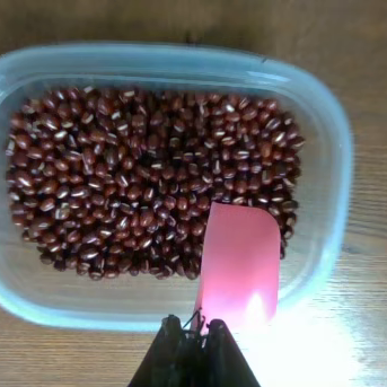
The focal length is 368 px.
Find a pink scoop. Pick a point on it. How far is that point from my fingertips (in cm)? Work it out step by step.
Where the fingertips would meet: pixel (200, 336), depth ≈ 9.5 cm
Pink scoop: pixel (240, 265), depth ≈ 10.7 cm
Forward = object depth - fingertip depth = 10.7 - 9.5 = 1.2 cm
Right of the fingertips ≈ 1.2 cm
Down from the fingertips ≈ -1.6 cm
Straight-line distance = √(forward² + right² + down²) = √(1.2² + 1.2² + (-1.6)²) = 2.3 cm
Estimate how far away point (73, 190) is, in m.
0.171
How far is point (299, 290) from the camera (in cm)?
16.7
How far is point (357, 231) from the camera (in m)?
0.242
